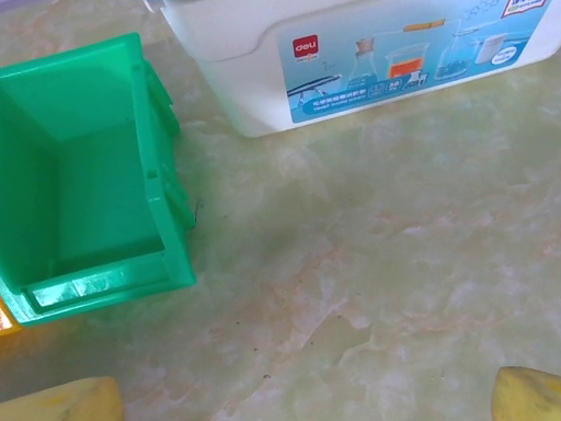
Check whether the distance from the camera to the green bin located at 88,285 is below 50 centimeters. yes
